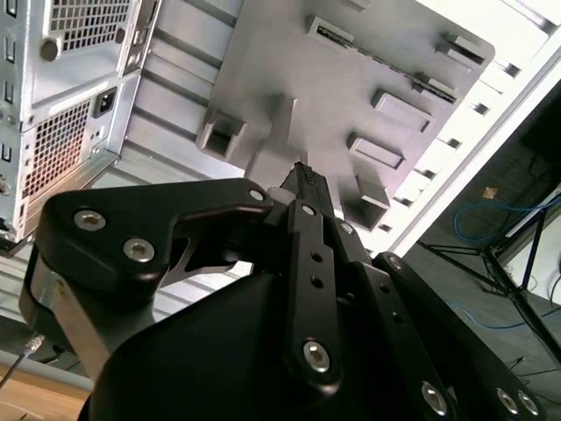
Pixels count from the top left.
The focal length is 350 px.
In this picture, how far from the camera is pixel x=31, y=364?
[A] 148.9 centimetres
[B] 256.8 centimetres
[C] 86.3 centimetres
C
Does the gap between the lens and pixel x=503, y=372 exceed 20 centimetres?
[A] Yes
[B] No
B
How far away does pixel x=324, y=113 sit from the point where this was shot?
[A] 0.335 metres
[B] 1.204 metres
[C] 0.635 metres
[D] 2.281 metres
A
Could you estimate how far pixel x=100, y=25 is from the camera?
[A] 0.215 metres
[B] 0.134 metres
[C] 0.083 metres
A
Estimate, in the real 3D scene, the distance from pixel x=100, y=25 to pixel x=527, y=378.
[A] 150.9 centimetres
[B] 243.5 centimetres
B
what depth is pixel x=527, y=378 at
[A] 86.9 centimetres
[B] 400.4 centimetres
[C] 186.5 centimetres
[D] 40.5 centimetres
C
